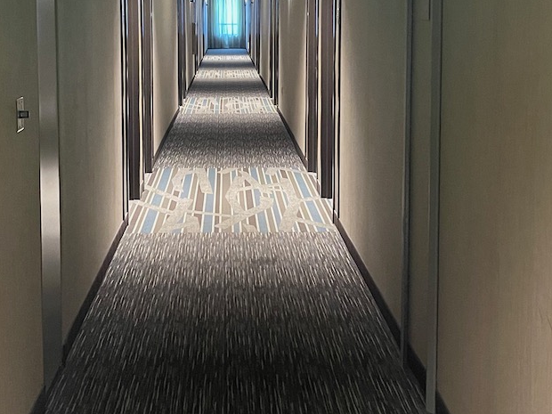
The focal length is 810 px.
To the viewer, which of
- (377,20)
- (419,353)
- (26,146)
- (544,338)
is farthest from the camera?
(377,20)

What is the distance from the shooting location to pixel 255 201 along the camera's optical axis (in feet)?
22.4

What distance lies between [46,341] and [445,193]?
5.65 ft

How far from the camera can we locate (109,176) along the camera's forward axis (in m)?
5.22

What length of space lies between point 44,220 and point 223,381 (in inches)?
41.2

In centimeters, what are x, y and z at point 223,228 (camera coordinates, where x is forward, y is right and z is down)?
(600, -39, 14)

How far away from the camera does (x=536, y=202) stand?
2289 mm

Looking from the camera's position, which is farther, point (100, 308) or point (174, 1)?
point (174, 1)

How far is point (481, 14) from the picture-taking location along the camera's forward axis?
2.67m

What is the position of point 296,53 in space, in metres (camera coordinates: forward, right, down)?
(9.45, 0.23, -1.81)

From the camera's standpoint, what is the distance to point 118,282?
484 centimetres

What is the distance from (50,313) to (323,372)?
1222 millimetres

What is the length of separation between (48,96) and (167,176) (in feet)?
14.8

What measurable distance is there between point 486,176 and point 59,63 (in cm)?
192

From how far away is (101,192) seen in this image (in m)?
4.84

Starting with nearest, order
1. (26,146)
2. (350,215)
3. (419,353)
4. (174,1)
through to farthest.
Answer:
(26,146) → (419,353) → (350,215) → (174,1)

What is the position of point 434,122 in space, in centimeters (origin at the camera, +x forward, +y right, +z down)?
(322, 62, -34)

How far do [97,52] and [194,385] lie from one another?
6.93 ft

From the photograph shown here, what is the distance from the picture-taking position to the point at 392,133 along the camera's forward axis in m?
4.06

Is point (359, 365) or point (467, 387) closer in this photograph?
point (467, 387)

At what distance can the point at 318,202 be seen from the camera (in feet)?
22.6

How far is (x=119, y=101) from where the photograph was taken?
563 cm
